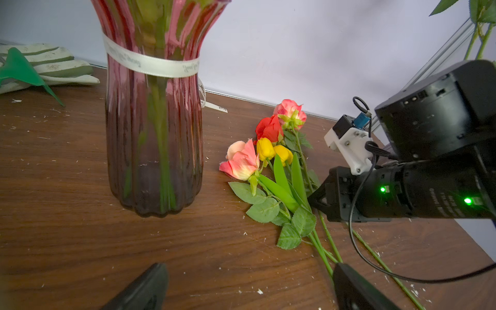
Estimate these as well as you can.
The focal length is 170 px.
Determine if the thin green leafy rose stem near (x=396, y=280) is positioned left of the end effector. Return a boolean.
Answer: False
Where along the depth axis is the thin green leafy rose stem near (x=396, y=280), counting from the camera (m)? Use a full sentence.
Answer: The thin green leafy rose stem near (x=396, y=280) is at a depth of 0.29 metres.
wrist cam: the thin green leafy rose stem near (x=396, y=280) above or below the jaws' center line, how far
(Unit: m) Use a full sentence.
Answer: To line the gripper up with the thin green leafy rose stem near (x=396, y=280) in its own frame, it must move 0.20 metres down.
